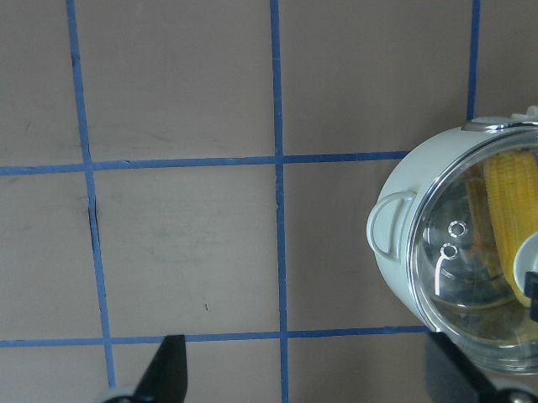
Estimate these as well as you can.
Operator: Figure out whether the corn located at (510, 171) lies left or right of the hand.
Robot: right
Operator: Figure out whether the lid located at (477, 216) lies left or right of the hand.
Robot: right
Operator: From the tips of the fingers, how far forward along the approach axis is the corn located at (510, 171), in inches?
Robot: 9.7 in
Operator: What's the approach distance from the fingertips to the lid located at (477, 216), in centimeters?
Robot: 29.8 cm
